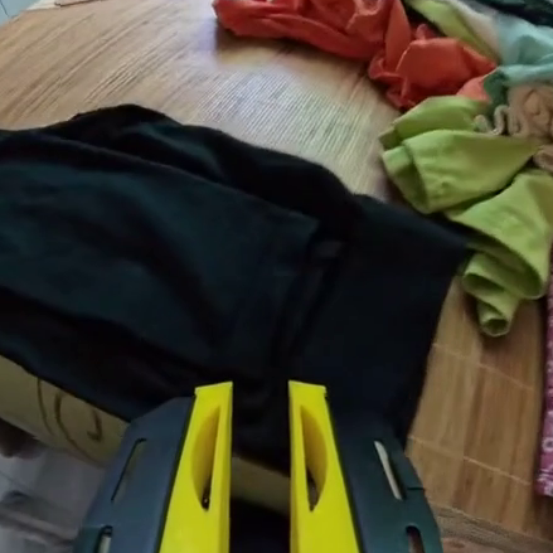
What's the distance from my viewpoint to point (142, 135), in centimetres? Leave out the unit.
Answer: 44.6
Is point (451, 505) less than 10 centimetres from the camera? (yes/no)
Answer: No.
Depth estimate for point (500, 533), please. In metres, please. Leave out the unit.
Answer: 0.233
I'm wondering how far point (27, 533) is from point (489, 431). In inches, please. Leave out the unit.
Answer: 45.6
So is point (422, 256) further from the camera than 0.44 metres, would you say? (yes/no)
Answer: No.
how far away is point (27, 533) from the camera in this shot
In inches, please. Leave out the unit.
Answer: 25.9
